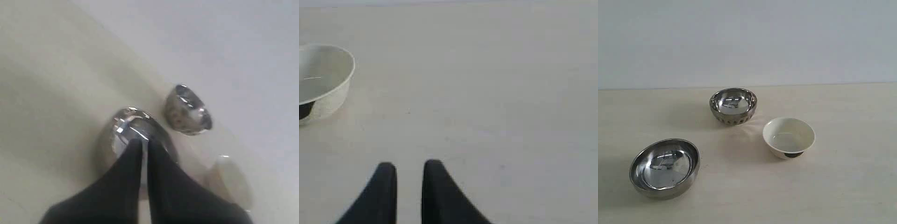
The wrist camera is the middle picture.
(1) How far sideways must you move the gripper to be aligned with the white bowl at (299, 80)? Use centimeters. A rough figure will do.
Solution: left: 15
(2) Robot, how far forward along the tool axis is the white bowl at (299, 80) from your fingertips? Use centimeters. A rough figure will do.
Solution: 35
